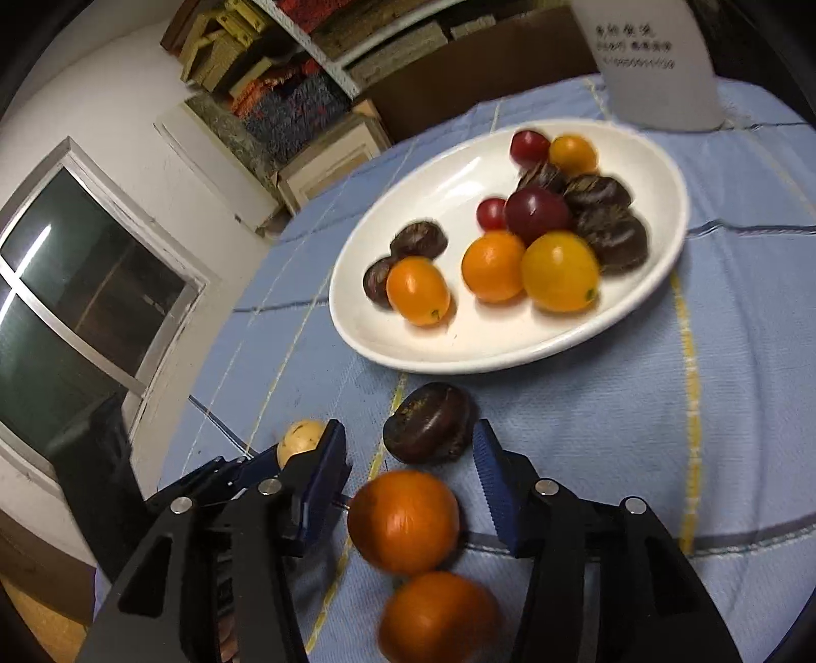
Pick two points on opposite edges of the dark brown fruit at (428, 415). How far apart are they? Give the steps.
Physical size ≈ 3.5 cm
Edges: (428, 383), (428, 461)
Size in the image = 461 - 383 = 78 px
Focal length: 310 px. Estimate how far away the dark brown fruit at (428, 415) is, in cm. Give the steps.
Depth = focal length · physical size / size in the image = 310 · 3.5 / 78 = 13.9 cm
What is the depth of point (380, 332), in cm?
19.6
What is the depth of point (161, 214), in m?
0.929
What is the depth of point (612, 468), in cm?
10.0
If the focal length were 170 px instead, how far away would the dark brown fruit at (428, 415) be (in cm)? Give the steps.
Depth = focal length · physical size / size in the image = 170 · 3.5 / 78 = 7.6 cm
